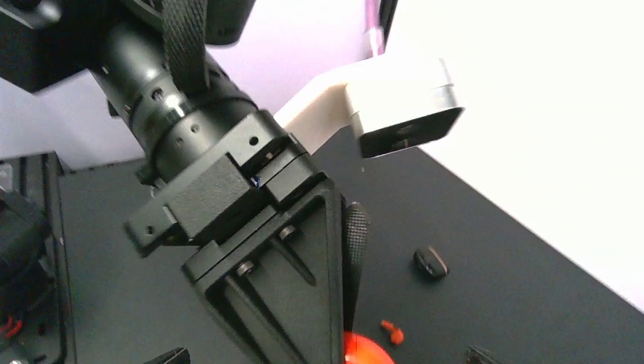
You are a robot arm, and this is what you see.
Tell me how far into the scene pixel column 463, row 124 sits, measured from the camera.

Approx. 71.3 centimeters.

distance camera pixel column 534, row 51

Approx. 56.3 centimeters.

Can you tell how far pixel column 75, row 27 is from the camera?

Approx. 15.1 centimeters.

Between pixel column 206, row 111 and pixel column 336, row 308, which is at greater depth?

Pixel column 206, row 111.

What distance separates pixel column 233, row 291 from the camera?

Approx. 13.7 centimeters.

Work out how far pixel column 340, row 29 is from the camera's viewpoint.

Approx. 75.2 centimeters.

Roughly how far is pixel column 75, row 27 from pixel column 233, row 291 in the actual scene?

Approx. 14.1 centimeters.

